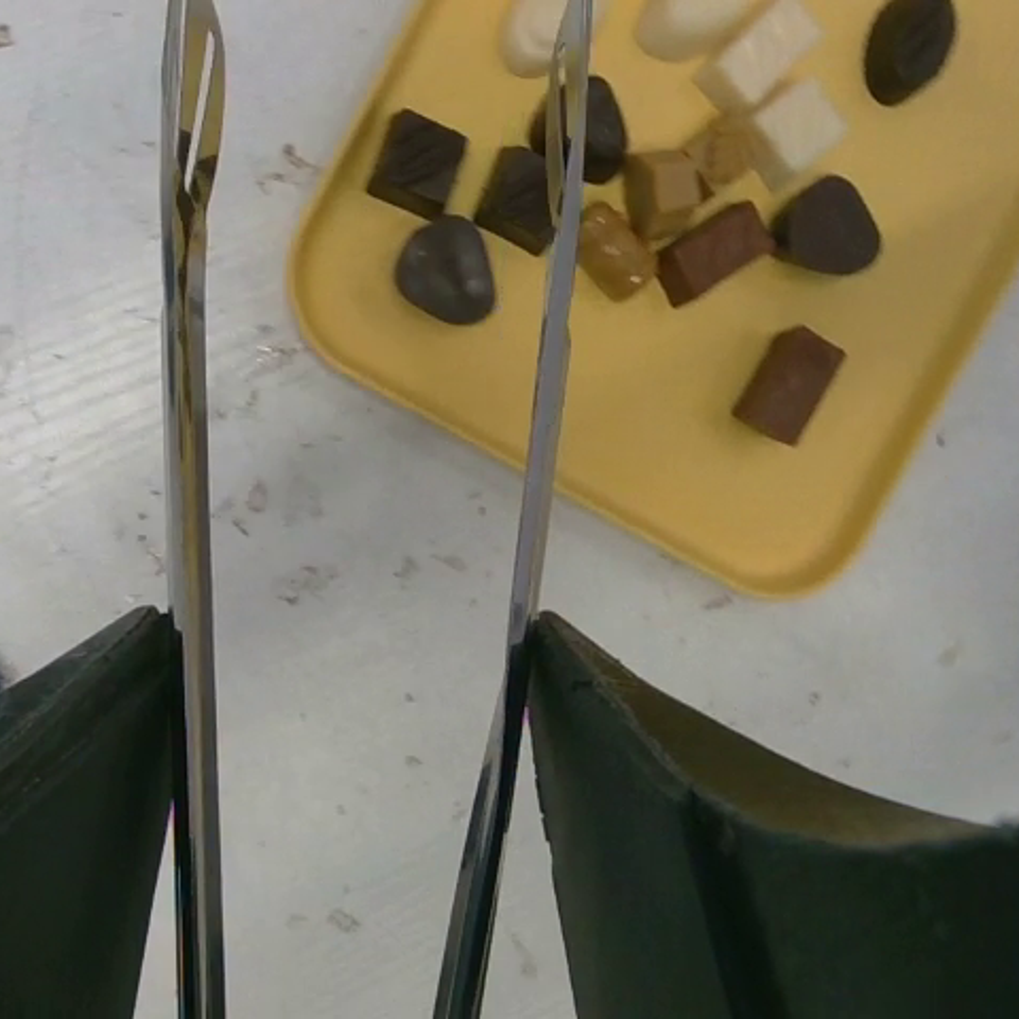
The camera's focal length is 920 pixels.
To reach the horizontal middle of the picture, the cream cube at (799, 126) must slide left.
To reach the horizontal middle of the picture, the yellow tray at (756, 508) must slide left.
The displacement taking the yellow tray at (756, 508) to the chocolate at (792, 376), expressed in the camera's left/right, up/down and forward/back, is 3mm to the right, 43mm up and 21mm back.
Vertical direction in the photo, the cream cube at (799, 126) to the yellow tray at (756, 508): down.
